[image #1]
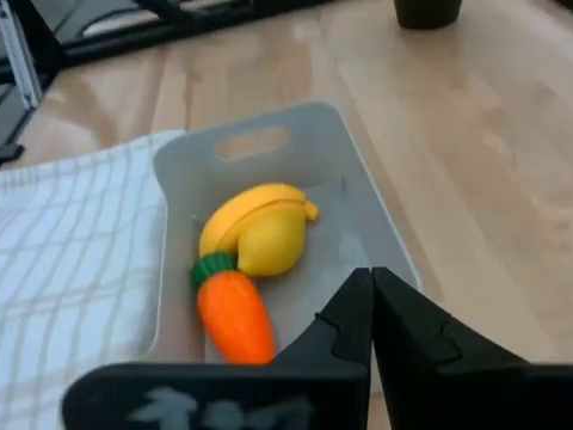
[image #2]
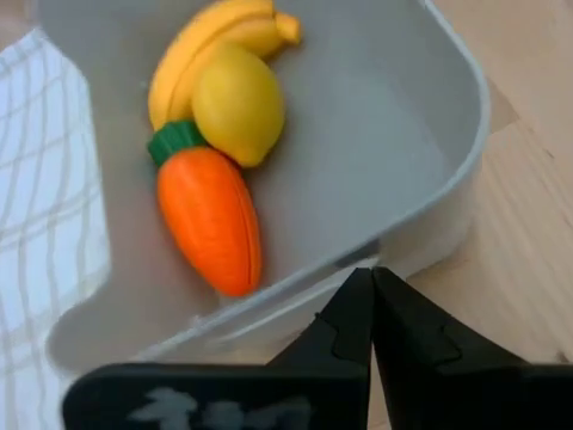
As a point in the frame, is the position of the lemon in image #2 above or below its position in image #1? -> above
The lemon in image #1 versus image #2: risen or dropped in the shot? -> dropped
